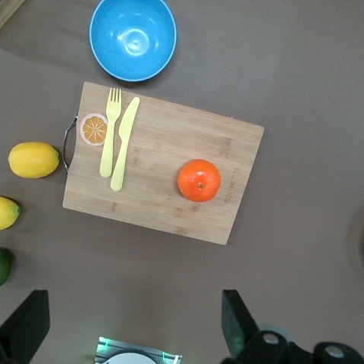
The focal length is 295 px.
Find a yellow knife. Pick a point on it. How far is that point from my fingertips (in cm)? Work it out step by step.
Where the fingertips would meet: pixel (136, 296), depth ≈ 16.4 cm
Yellow knife: pixel (124, 144), depth ≈ 53.2 cm
Forward = object depth - fingertip depth = 53.2 - 16.4 = 36.8 cm
Right of the fingertips ≈ -4.4 cm
Down from the fingertips ≈ -13.6 cm
Distance = √(forward² + right² + down²) = √(36.8² + (-4.4)² + (-13.6)²) = 39.5 cm
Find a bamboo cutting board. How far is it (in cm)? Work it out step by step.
Position in the image: (160, 163)
Opposite edges: (76, 144), (246, 186)
Apparent size = √((246 - 76)² + (186 - 144)²) = 175 px
True size ≈ 32.6 cm
Depth = focal length × true size / apparent size = 295 × 32.6 / 175 = 55.0 cm
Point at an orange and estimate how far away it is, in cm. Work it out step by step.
Position in the image: (198, 180)
Opposite edges: (177, 180), (221, 180)
Apparent size = 221 - 177 = 44 px
True size ≈ 7.5 cm
Depth = focal length × true size / apparent size = 295 × 7.5 / 44 = 50.3 cm
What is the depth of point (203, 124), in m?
0.525
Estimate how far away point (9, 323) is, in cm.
11.6
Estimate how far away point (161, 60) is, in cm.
47.7
